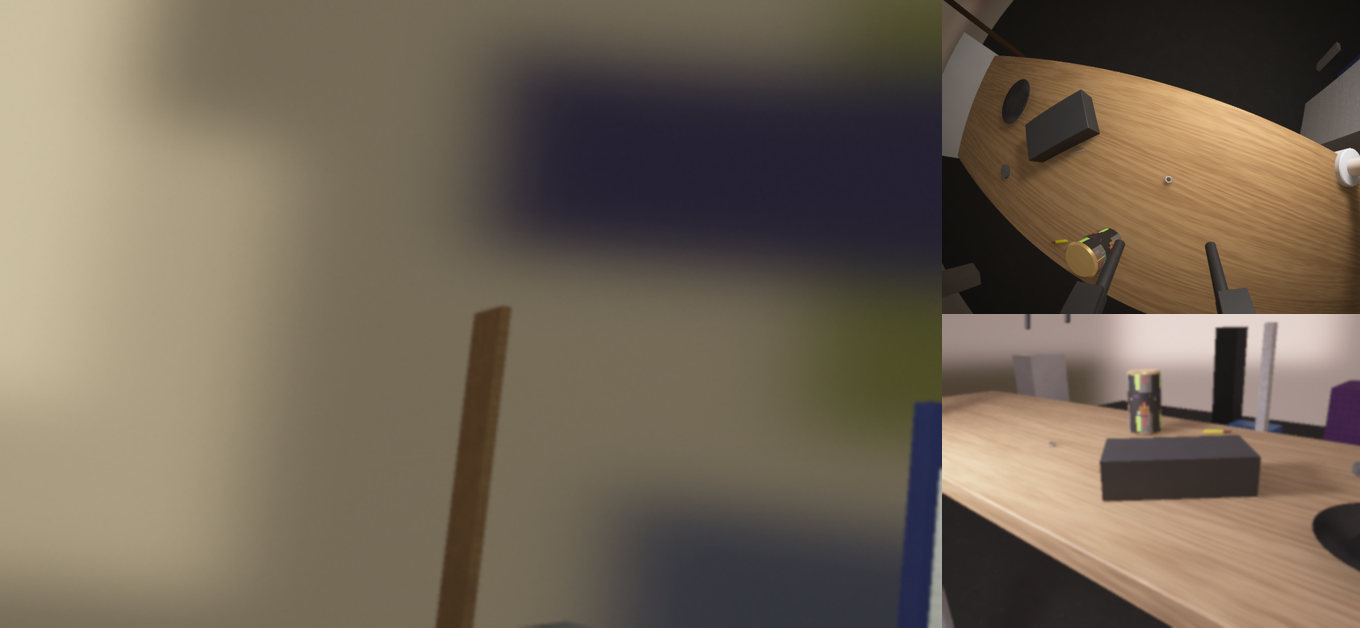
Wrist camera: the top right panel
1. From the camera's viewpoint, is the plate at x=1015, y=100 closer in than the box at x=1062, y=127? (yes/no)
no
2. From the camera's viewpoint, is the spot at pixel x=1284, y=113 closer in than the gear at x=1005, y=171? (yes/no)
no
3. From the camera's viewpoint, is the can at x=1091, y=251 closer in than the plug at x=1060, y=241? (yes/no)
yes
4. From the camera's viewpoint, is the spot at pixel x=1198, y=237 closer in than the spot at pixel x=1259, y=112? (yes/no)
yes
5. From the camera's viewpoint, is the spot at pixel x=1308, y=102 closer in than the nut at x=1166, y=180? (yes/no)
no
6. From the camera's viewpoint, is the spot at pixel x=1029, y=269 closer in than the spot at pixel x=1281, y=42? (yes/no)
no
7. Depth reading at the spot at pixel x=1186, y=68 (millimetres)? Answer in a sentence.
Its depth is about 1384 millimeters.
